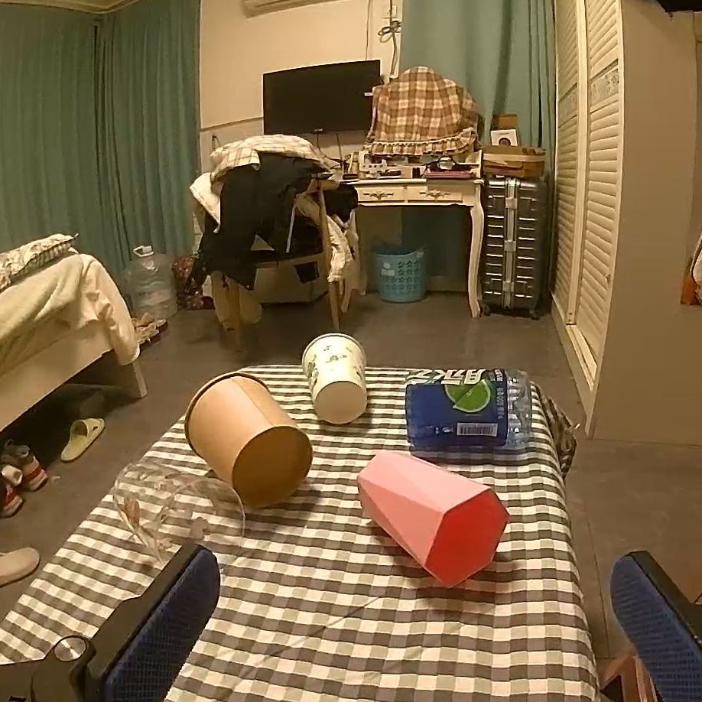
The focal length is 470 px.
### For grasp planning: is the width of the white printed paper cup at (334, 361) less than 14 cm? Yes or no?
yes

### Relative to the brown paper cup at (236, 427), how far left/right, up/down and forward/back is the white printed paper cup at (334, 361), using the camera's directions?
right 5.2 cm, up 6.3 cm, forward 13.3 cm

